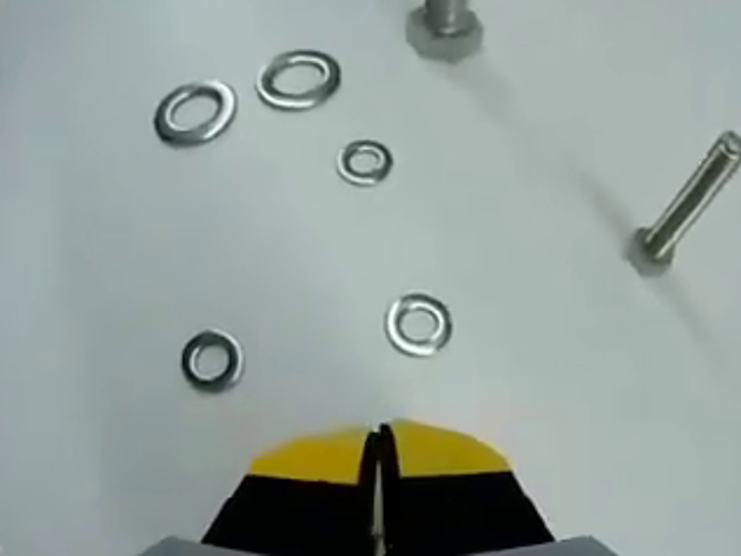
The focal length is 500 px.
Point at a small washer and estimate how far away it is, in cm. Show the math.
Pixel: (419, 321)
Opposite edges: (384, 325), (452, 325)
Span in pixels = 452 − 384 = 68 px
Actual span ≈ 1.9 cm
Depth = focal length × actual span / span in pixels = 500 × 1.9 / 68 = 14.0 cm
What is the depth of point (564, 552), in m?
0.058
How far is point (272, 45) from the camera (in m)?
0.212
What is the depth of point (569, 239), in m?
0.148
